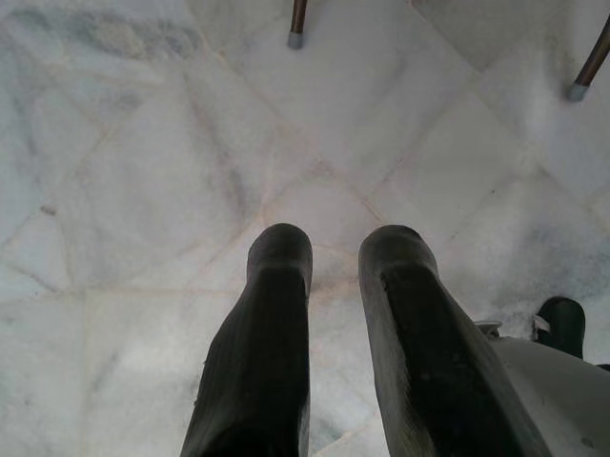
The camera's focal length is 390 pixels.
The photo places the pale marble floor at (143, 172) at a depth of 674 millimetres.
Straight-line distance, the point at (14, 244) to the pale marble floor at (143, 172): 281 millimetres.
The Euclidean distance from the point at (215, 44) to the point at (57, 124) measures 325 millimetres.
Between the point at (49, 44) and the point at (41, 160), the distance is 214 millimetres.
The photo places the point at (215, 44) at a depth of 660 millimetres.
